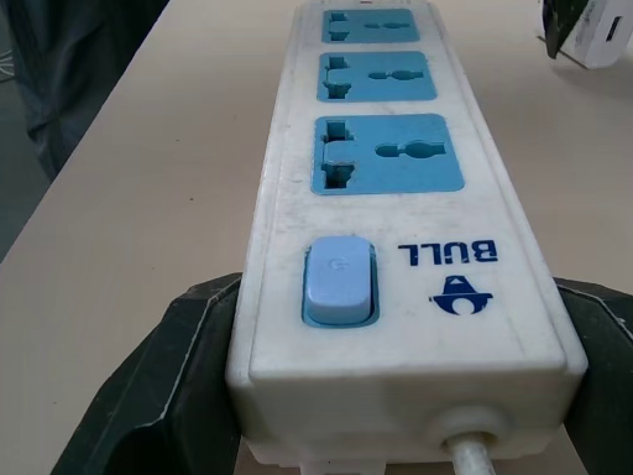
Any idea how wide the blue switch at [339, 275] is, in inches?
0.4 inches
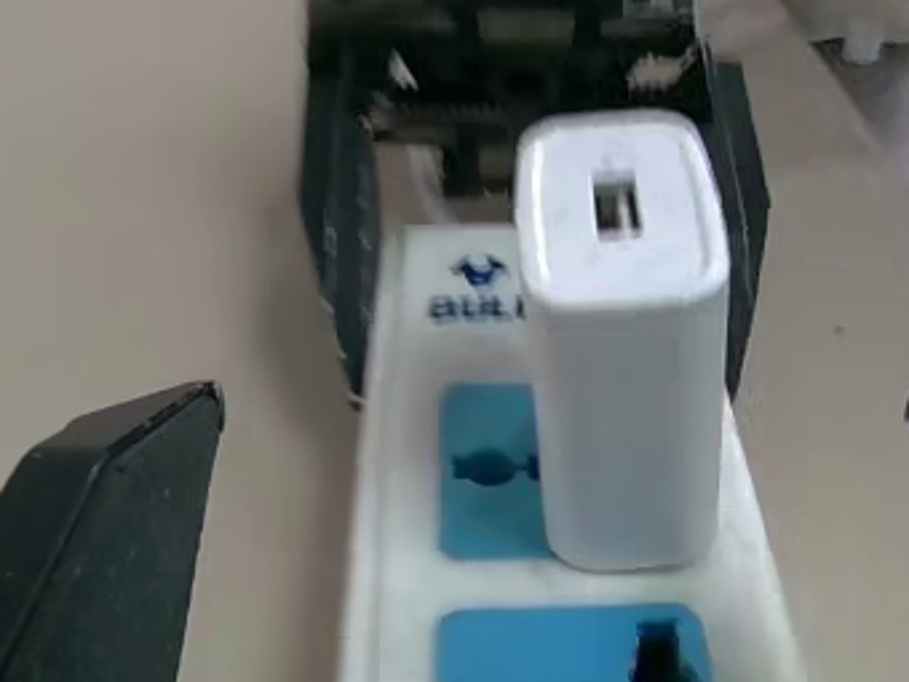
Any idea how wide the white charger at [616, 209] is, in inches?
0.8 inches
